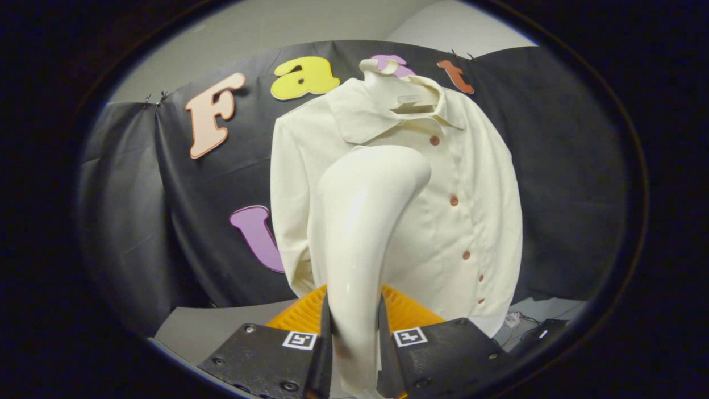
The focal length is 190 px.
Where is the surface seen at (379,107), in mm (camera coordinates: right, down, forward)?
(32, -136, 211)

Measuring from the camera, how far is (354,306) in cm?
9.3

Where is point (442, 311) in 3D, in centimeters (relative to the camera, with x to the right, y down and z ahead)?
(14.5, 20.6, 22.4)

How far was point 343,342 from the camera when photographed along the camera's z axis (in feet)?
0.28

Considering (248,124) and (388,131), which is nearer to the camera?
(388,131)

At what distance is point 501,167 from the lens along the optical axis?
0.26 meters

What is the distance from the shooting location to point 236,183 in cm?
47.5

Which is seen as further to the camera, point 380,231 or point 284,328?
point 380,231

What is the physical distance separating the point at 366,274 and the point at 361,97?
0.23m

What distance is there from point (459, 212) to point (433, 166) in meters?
0.08

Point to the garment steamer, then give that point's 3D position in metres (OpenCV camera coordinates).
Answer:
[362,235], at (0.005, 0.024, 0.106)

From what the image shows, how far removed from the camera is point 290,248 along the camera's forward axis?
0.622 feet

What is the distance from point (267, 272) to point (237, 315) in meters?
0.26

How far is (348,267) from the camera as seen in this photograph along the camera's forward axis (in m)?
0.10

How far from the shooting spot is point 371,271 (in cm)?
10.1

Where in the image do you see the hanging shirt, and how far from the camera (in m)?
(470, 183), 0.245 m

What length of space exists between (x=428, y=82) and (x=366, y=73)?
4.24 inches

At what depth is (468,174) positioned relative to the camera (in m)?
0.24

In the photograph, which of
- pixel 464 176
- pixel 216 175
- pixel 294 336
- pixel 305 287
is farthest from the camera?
pixel 216 175
